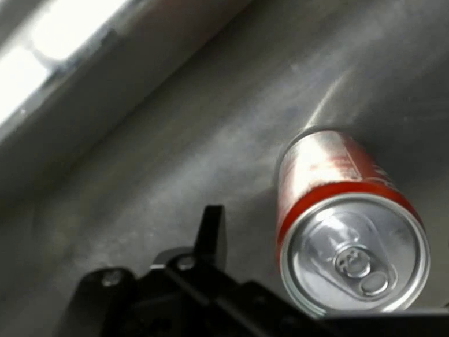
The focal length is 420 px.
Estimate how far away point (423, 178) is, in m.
0.255
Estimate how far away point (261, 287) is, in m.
0.099
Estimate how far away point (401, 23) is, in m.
0.228
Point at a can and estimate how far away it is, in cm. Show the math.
Location: (351, 240)
Endpoints: (277, 226), (418, 216)
Size in the image = √((418 - 277)² + (226 - 216)²) = 141 px
Actual size ≈ 5.2 cm
Depth = focal length × actual size / size in the image = 420 × 5.2 / 141 = 15.5 cm
